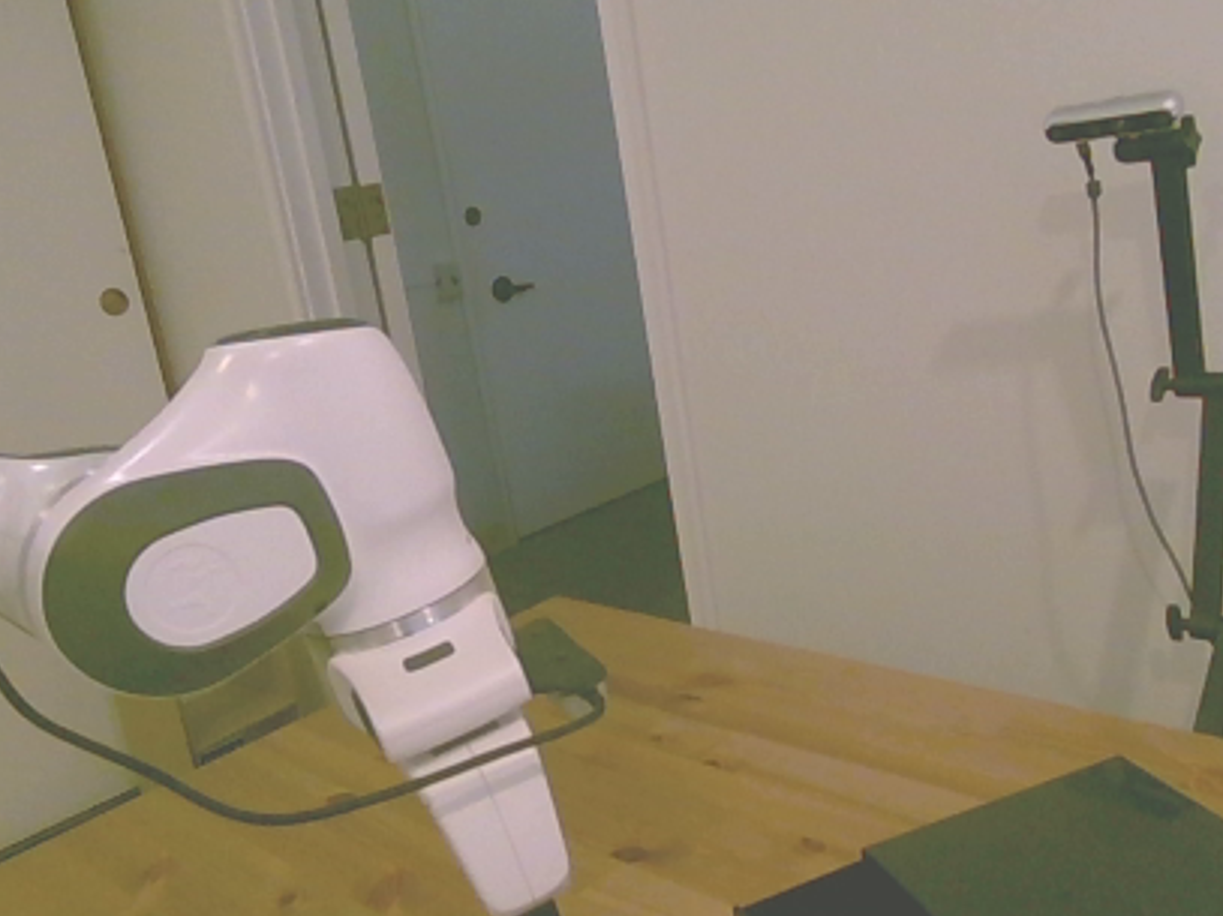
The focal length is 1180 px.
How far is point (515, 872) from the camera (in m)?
0.47
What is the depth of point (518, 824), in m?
0.47
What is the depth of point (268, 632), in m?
0.45
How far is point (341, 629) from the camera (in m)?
0.50
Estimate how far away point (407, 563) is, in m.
0.50
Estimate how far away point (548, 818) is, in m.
0.48
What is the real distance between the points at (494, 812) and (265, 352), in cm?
20.7
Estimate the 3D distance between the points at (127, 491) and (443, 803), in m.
0.17
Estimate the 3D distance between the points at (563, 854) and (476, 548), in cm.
14.1
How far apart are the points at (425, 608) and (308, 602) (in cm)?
5.8
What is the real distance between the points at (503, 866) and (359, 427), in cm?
18.8
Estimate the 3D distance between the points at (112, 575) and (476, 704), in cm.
14.2
